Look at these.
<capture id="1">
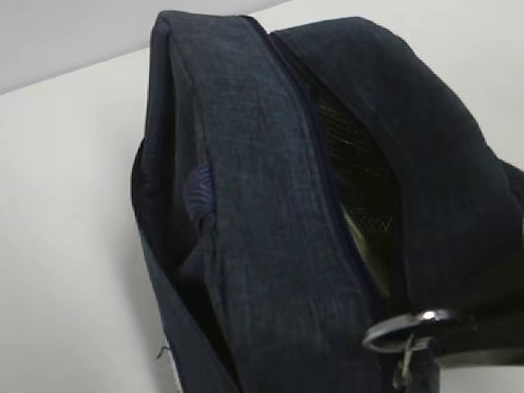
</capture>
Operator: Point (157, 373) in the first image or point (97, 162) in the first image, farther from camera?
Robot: Point (97, 162) in the first image
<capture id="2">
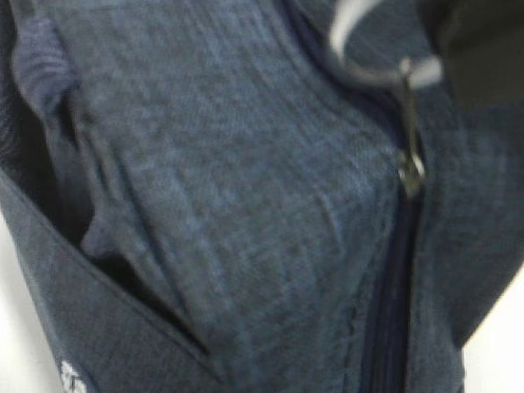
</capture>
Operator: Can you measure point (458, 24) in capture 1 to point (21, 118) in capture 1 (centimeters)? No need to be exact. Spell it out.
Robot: Forty-two centimetres
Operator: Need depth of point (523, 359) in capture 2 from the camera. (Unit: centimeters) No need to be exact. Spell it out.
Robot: Twenty-six centimetres
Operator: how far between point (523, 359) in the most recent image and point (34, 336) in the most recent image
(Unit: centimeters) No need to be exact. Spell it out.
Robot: Twenty-five centimetres
